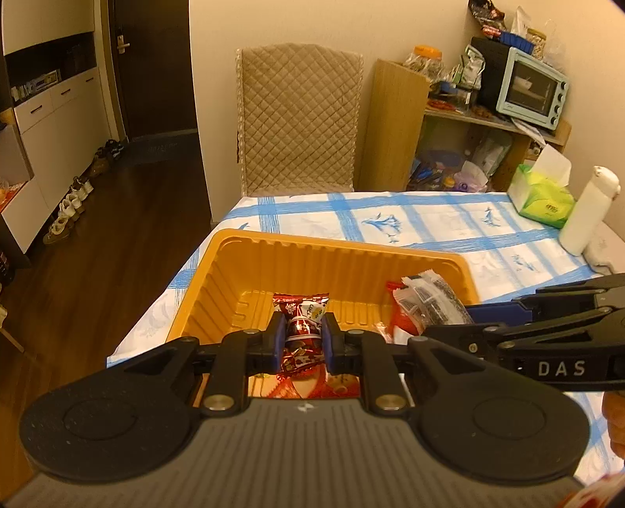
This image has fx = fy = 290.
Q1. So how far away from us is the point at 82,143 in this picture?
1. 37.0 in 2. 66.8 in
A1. 2. 66.8 in

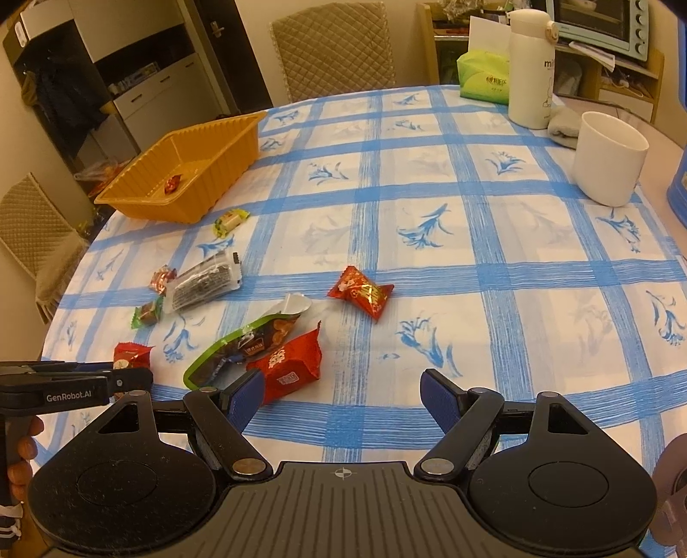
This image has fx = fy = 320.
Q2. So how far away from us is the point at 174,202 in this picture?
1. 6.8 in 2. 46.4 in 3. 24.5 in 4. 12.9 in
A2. 4. 12.9 in

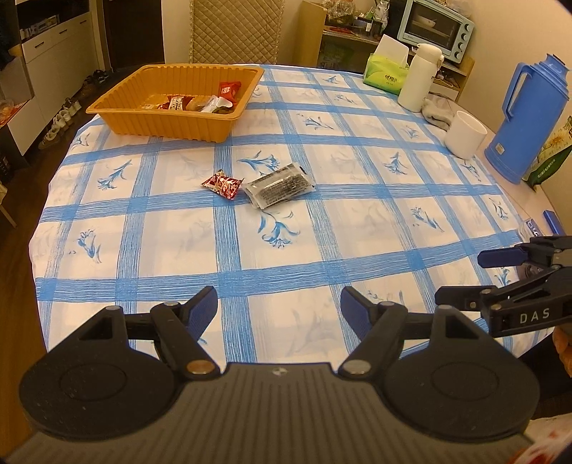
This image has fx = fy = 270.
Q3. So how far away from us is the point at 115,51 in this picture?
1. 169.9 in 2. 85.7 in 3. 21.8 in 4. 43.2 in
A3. 2. 85.7 in

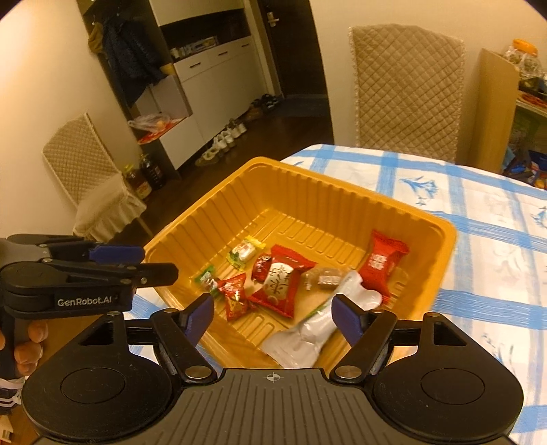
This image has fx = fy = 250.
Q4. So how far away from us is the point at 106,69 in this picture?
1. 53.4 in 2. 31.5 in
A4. 1. 53.4 in

